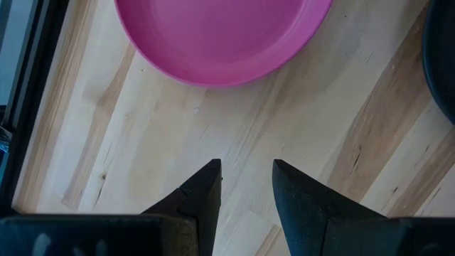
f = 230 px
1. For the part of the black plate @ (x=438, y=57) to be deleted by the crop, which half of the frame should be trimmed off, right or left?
right
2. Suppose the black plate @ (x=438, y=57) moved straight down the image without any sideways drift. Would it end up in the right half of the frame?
yes
